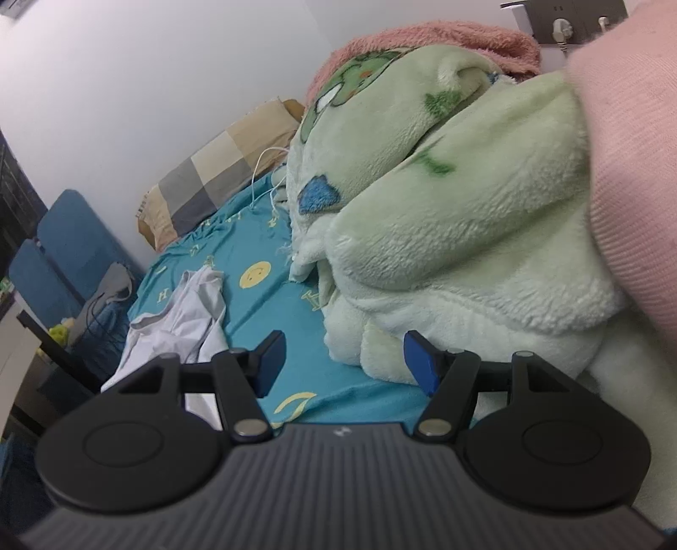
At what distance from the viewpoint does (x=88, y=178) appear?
1068 mm

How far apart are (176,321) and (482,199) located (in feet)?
1.76

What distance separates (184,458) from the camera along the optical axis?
0.04 m

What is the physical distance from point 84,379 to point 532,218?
48.80 inches

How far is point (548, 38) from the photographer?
0.33m

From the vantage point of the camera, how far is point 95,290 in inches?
47.95

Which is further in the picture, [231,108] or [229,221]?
[231,108]

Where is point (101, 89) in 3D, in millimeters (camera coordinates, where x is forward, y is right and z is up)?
(908, -1071, 773)

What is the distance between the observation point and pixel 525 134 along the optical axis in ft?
0.37

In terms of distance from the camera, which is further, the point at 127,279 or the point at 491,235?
the point at 127,279

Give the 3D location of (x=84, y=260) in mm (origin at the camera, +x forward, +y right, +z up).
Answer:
(1160, -1278, 19)

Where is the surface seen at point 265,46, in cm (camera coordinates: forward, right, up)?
(108.6, -34.0, 93.5)

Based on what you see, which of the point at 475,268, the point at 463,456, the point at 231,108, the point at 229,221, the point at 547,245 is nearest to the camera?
the point at 463,456

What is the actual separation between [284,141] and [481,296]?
104.2 centimetres

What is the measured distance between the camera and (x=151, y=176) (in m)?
1.18

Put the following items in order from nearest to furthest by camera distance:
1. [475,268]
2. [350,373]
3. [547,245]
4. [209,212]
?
1. [547,245]
2. [475,268]
3. [350,373]
4. [209,212]

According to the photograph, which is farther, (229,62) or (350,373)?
(229,62)

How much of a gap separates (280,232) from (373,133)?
0.45 m

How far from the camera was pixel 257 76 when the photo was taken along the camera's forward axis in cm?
114.2

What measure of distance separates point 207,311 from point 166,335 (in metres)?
0.10

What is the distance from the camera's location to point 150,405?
5.6 centimetres

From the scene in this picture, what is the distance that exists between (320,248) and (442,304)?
17.5 cm

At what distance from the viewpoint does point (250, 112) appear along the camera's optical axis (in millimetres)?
1085
